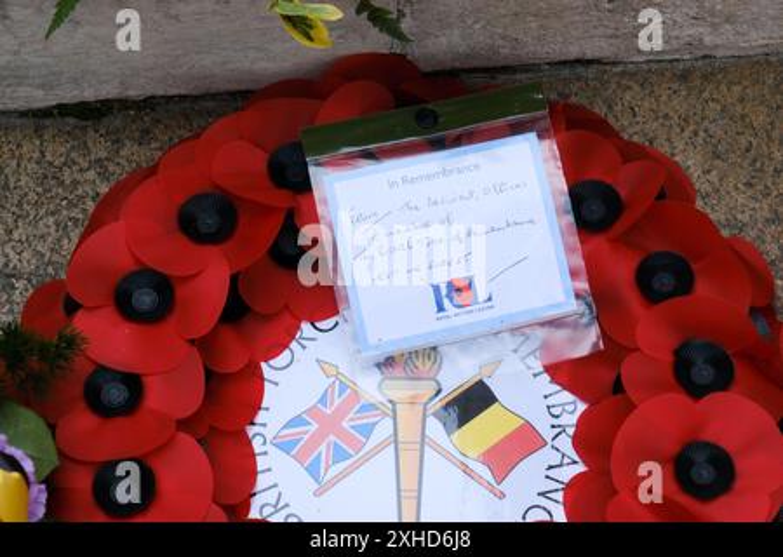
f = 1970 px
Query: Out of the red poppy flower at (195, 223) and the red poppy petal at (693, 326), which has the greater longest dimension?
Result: Going with the red poppy flower.
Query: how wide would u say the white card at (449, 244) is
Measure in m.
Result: I'd estimate 0.120 metres.
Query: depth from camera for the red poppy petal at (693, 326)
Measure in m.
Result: Close to 1.040 metres.
